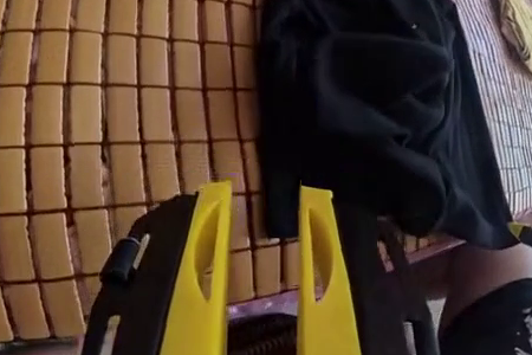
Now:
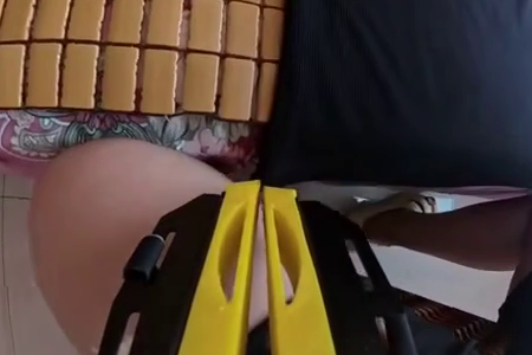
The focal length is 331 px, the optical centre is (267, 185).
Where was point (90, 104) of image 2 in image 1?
[11, 337]
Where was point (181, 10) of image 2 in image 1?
[66, 233]
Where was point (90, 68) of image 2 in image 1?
out of view
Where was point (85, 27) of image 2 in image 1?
out of view
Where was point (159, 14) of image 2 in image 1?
[46, 244]
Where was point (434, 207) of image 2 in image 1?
hidden
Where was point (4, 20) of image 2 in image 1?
out of view
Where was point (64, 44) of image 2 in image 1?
out of view
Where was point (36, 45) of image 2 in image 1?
out of view
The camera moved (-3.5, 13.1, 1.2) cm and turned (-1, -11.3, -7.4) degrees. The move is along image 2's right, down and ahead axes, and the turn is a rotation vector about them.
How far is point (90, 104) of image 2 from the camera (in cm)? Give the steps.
Same point in image 1: (11, 337)
Lens distortion: too large to triangulate
Depth ≈ 19.3 cm
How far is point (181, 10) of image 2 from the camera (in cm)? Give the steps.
Same point in image 1: (66, 233)
Lens distortion: too large to triangulate
Depth ≈ 20.1 cm
